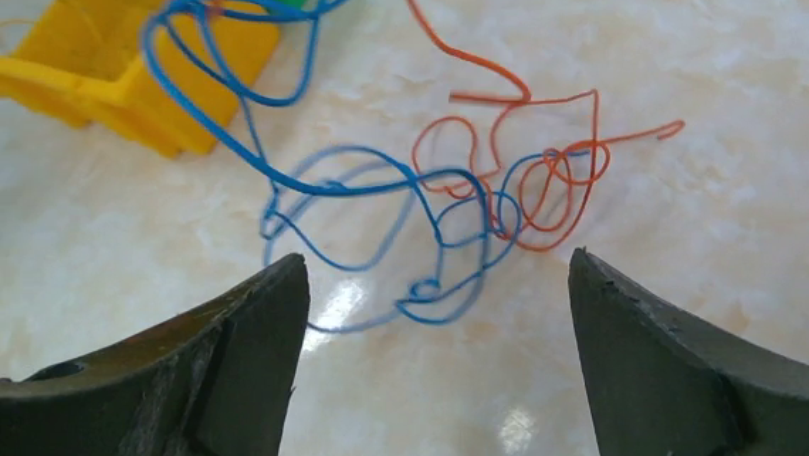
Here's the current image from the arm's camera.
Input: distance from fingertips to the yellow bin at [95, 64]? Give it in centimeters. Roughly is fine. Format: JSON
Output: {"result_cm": 39}
